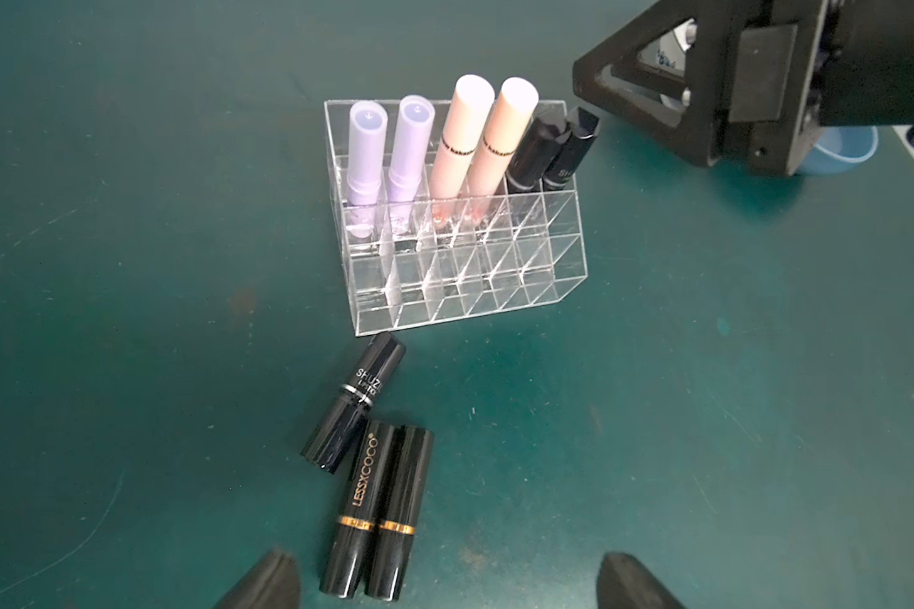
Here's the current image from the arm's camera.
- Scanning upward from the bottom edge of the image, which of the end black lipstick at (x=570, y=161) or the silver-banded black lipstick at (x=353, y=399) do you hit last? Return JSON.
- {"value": "the end black lipstick"}
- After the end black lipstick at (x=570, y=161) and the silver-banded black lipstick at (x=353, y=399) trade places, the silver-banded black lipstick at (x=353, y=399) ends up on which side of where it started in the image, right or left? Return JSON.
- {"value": "right"}
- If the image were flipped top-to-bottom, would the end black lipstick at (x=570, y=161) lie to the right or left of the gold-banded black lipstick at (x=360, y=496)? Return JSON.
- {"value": "right"}
